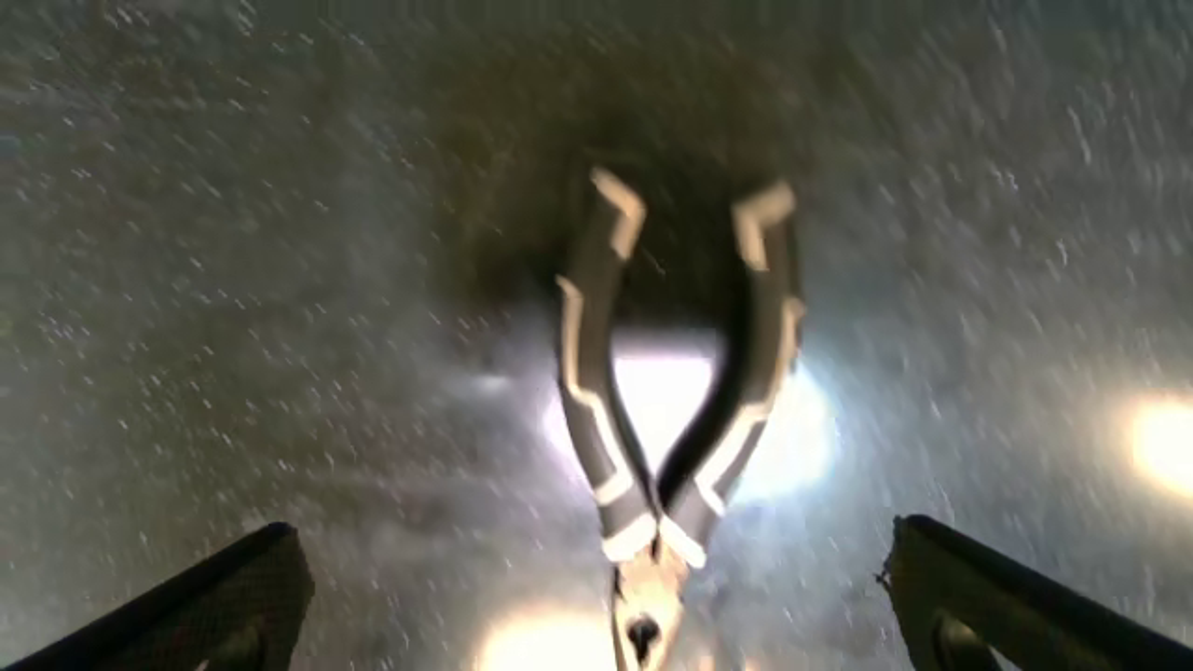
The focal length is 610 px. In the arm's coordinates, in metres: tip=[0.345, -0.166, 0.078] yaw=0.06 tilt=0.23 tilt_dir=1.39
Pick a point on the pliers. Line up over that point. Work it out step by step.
Pliers: at (657, 530)
Where the gripper would land: (587, 435)
Gap right in the image ≈ 0.018 m
Gap up in the image ≈ -0.029 m
Image right, in the arm's axes = (cos(yaw), sin(yaw)) = (cos(0.06), sin(0.06)) = (0.998, 0.060)
Image up, in the arm's axes = (-sin(yaw), cos(yaw)) = (-0.060, 0.998)
Move = gap right × image right + gap up × image up = 0.018 × (0.998, 0.060) + (-0.029) × (-0.060, 0.998) = (0.020, -0.028) m
Target = tip + move = (0.345, -0.166) + (0.020, -0.028) = (0.365, -0.194) m
Distance to move = √(0.020² + (-0.028)²) = 0.034 m
Lined up to begin with (within 0.02 m)? 0.034 ≥ 0.02, so no
